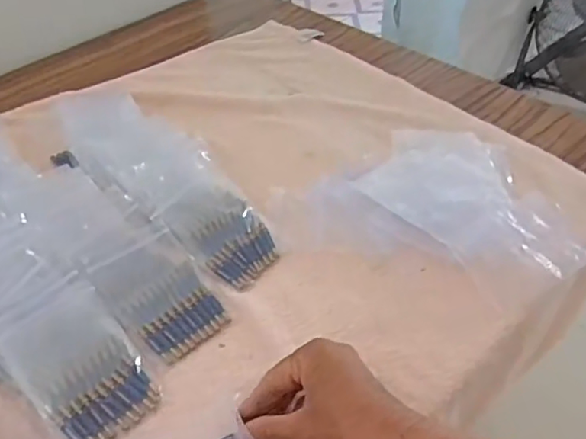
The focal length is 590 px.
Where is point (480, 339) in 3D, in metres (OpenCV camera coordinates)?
(0.145, 0.093, 0.458)

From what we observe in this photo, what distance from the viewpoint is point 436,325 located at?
1.543ft

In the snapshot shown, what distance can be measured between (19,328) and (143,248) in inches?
4.64

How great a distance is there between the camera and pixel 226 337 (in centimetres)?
47.0

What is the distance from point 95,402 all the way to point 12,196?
20.2cm

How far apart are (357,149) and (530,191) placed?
6.89 inches

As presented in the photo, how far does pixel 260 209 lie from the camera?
562 mm

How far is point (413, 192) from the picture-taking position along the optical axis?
56.3 centimetres

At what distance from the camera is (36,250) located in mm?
470

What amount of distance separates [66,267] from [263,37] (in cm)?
48.6

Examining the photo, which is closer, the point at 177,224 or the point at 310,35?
the point at 177,224

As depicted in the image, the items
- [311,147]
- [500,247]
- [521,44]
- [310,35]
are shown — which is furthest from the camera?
[521,44]

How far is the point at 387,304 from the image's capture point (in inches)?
19.16

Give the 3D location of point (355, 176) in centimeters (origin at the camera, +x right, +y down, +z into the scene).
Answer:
(6.2, -4.3, 59.0)

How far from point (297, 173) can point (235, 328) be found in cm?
19.0

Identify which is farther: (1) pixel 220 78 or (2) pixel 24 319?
(1) pixel 220 78

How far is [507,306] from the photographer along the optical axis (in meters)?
0.48

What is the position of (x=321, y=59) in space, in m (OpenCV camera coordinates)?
(0.037, -0.207, 0.767)

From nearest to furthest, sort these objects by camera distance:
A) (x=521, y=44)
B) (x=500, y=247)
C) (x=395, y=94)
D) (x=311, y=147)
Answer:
(x=500, y=247)
(x=311, y=147)
(x=395, y=94)
(x=521, y=44)

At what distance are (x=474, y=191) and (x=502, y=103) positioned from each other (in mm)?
195

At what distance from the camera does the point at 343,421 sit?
0.34 metres

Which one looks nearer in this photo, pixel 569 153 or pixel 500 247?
pixel 500 247

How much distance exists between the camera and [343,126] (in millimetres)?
652
